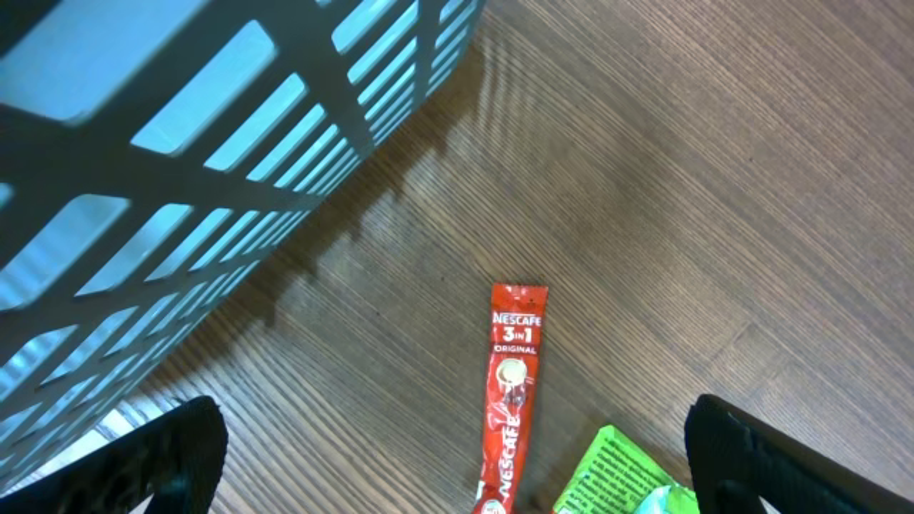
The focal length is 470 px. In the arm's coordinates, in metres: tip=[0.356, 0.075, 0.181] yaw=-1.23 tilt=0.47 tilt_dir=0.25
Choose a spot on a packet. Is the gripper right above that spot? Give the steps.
Packet: at (519, 300)
Going straight down, the gripper lands at: (441, 314)
Offset right in the picture ≈ 0.048 m
Offset up in the picture ≈ 0.010 m
Picture right, in the arm's axes = (cos(yaw), sin(yaw)) = (cos(-1.23), sin(-1.23)) = (0.334, -0.942)
Picture up, in the arm's axes = (-sin(yaw), cos(yaw)) = (0.942, 0.334)
Move = offset right × picture right + offset up × picture up = 0.048 × (0.334, -0.942) + 0.010 × (0.942, 0.334) = (0.025, -0.042) m
Goal = tip + move = (0.356, 0.075) + (0.025, -0.042) = (0.381, 0.033) m
Length of the move = √(0.025² + (-0.042)²) = 0.049 m
Lined up (within 0.02 m)? 0.049 ≥ 0.02, so no
